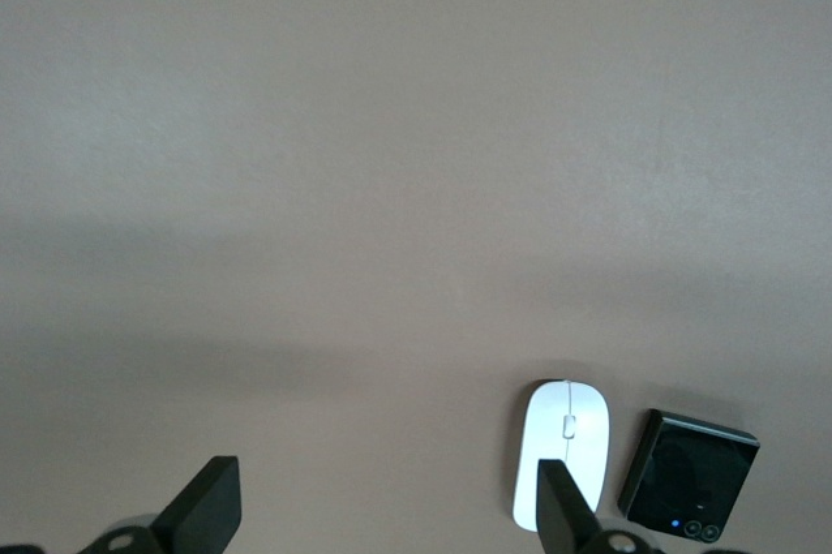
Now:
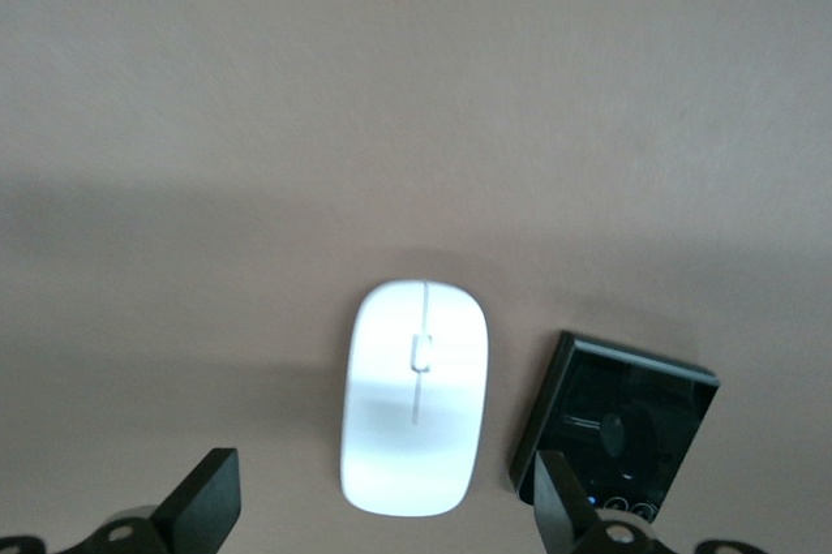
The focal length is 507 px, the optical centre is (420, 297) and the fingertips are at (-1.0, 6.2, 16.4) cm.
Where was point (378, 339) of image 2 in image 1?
[542, 419]
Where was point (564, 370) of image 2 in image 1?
[656, 436]
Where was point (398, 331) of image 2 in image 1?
[554, 413]
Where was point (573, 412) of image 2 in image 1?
[662, 463]
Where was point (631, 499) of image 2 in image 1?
[704, 522]
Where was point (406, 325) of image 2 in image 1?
[558, 410]
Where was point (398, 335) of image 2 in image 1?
[554, 416]
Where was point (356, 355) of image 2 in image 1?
[528, 429]
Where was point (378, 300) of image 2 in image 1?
[540, 395]
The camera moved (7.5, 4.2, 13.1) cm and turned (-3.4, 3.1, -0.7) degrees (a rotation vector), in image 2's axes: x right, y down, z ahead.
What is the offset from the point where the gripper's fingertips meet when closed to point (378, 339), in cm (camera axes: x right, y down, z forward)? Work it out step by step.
Match in image 1: (542, 419)
Lens distortion: small
Without the rotation = (542, 419) rotated by (3.4, -3.1, 0.7) degrees = (511, 388)
Parallax in x = 511 - 378 = 133 px
Pixels from centre = 511 - 420 = 91 px
Depth = (focal length × move right - pixels from centre × move ahead) / parallax = (507 × 7.5 - 91 × 13.1) / 133 = (3802.5 - 1192.1) / 133 = 2610.4 / 133 = 19.6 cm
Right of the camera = (x - centre x) × depth / focal length = (378 - 420) × 19.6 / 507 = -1.6 cm
Down from the camera = (y - centre y) × depth / focal length = (339 - 297) × 19.6 / 507 = 1.6 cm
Offset = (right, down, depth) - fingertips = (-1.6, 1.6, 19.6) - (-1.0, 6.2, 16.4) = (-0.6, -4.6, 3.2) cm
Would closing now pinch that exact spot? no
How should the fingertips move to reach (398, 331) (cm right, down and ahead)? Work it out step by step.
Match in image 1: (554, 413)
Lens distortion: small
Without the rotation = (554, 413) rotated by (3.4, -3.1, 0.7) degrees = (522, 382)
Parallax in x = 522 - 398 = 124 px
Pixels from centre = 522 - 420 = 102 px
Depth = (focal length × move right - pixels from centre × move ahead) / parallax = (507 × 7.5 - 102 × 13.1) / 124 = (3802.5 - 1336.2) / 124 = 2466.3 / 124 = 19.9 cm
Right of the camera = (x - centre x) × depth / focal length = (398 - 420) × 19.9 / 507 = -0.9 cm
Down from the camera = (y - centre y) × depth / focal length = (331 - 297) × 19.9 / 507 = 1.3 cm
Offset = (right, down, depth) - fingertips = (-0.9, 1.3, 19.9) - (-1.0, 6.2, 16.4) = (0.1, -4.9, 3.5) cm
Would closing now pinch that exact spot? no
